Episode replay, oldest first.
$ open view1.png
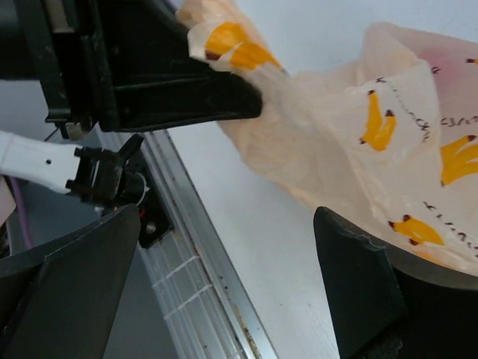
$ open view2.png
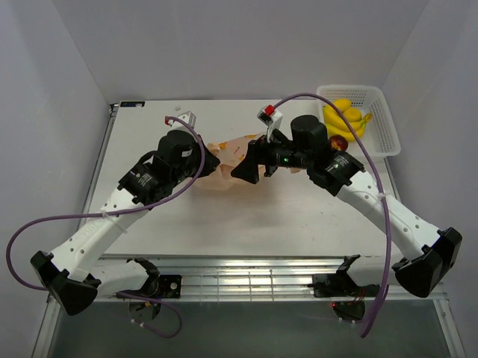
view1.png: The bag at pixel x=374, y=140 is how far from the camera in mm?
200
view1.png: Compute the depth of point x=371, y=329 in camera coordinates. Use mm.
88
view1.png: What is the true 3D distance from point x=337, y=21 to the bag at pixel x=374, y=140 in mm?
380
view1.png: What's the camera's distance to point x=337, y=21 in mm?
501
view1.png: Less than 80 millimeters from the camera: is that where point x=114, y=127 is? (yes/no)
No
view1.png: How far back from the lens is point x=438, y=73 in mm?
338
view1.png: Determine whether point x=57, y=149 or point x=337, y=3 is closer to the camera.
point x=57, y=149
